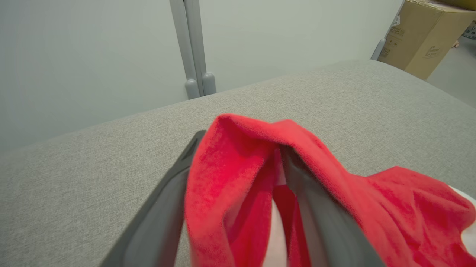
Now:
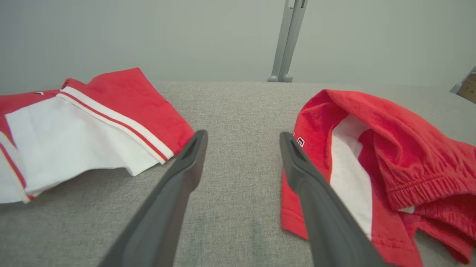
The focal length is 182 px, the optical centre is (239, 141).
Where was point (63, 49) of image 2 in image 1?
out of view
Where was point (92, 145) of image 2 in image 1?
out of view
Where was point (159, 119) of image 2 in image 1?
out of view
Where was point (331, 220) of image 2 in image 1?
on the gripper
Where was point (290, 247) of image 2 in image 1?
out of view
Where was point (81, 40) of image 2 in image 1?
out of view
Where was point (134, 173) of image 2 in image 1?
out of view
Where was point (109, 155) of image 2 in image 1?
out of view
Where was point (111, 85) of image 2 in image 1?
out of view
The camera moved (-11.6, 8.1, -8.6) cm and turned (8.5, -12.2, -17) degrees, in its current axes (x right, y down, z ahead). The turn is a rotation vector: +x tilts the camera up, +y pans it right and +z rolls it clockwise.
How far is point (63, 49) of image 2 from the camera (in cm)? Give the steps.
Same point in image 1: out of view, so can't triangulate
Estimated depth: about 42.4 cm
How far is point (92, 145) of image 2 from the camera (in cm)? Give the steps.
Same point in image 1: out of view, so can't triangulate
Estimated depth: about 14.9 cm
